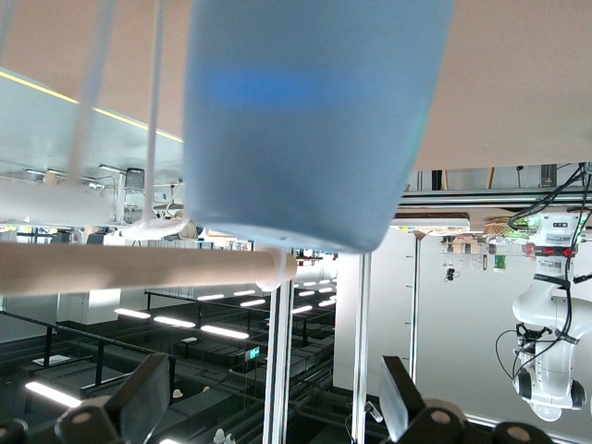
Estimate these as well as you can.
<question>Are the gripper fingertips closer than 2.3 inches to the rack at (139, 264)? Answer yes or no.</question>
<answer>no</answer>
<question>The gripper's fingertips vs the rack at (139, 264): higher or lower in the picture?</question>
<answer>lower</answer>
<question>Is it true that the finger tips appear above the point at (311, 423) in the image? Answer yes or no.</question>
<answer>yes</answer>
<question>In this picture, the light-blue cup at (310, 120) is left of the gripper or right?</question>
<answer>right</answer>
